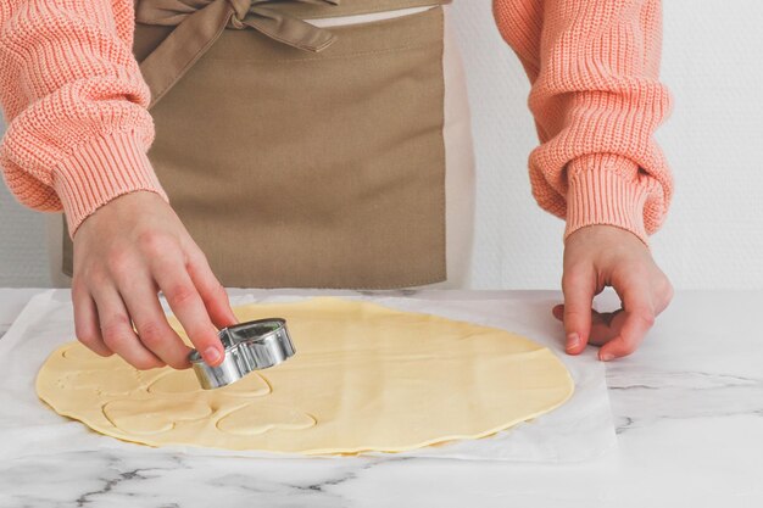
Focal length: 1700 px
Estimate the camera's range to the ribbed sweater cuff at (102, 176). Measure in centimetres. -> 126.9 cm.
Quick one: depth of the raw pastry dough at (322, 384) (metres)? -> 1.251 m.
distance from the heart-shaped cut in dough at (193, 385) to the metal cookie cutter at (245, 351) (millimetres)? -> 104 mm.
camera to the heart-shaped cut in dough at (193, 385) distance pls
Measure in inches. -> 49.4 in.
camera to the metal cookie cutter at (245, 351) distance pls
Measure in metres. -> 1.167 m.
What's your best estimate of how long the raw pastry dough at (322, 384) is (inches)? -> 15.1 in.
